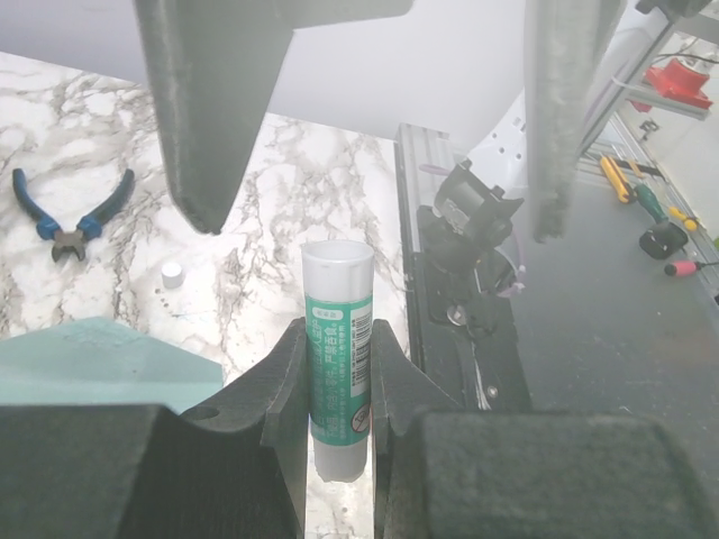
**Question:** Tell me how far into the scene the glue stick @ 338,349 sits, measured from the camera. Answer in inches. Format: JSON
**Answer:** {"result_in": 4.6}

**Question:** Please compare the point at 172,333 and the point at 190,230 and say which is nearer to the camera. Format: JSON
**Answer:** {"result": "point at 172,333"}

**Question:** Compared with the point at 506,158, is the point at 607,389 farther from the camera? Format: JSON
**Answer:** {"result": true}

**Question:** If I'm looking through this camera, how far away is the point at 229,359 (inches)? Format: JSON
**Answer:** {"result_in": 16.9}

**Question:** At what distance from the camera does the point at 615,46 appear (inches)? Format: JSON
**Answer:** {"result_in": 14.6}

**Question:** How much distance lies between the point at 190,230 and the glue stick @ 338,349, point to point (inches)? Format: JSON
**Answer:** {"result_in": 17.7}

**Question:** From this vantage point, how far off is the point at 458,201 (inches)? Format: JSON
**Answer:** {"result_in": 18.9}

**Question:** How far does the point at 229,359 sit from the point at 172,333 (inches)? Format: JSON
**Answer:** {"result_in": 2.4}

